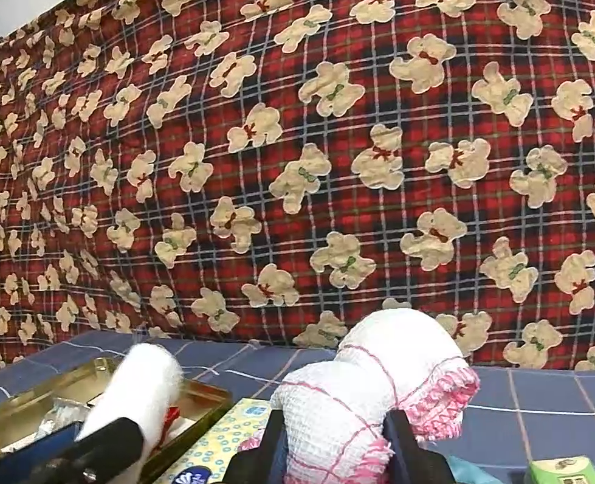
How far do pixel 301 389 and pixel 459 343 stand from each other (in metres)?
0.378

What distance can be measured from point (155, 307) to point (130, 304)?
0.230 ft

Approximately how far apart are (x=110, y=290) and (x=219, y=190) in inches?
12.10

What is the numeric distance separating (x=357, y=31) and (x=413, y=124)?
0.453 ft

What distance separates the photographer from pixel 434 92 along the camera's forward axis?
0.379 meters

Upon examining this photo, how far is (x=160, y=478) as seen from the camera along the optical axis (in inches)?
6.50

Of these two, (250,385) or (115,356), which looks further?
(115,356)

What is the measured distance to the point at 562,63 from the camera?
329mm

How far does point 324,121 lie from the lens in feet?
1.384

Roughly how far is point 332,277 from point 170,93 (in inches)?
13.94

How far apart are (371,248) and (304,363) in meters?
0.159

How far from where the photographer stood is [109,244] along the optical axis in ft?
1.865

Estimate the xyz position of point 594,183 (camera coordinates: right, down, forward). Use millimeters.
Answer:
(340, -91, 336)

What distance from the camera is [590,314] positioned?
1.139ft

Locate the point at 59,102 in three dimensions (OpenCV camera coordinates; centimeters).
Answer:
(-46.9, -30.4, 59.9)

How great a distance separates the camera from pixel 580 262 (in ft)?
1.148

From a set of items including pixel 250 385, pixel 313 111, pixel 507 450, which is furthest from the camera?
pixel 313 111

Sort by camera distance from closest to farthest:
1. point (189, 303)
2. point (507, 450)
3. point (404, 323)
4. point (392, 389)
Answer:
1. point (392, 389)
2. point (404, 323)
3. point (507, 450)
4. point (189, 303)

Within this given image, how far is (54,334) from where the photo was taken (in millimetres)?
709

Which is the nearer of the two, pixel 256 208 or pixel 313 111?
pixel 313 111

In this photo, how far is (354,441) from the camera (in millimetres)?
83

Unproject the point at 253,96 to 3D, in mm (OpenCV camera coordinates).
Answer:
(-58, -186, 448)
